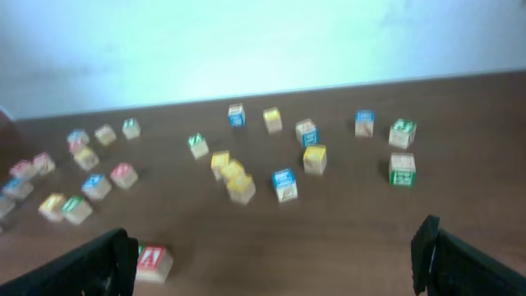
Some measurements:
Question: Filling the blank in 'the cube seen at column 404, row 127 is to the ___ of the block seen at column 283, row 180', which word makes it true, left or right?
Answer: right

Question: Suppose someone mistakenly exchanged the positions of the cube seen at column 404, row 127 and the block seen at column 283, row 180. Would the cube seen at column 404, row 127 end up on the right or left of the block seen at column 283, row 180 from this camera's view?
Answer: left

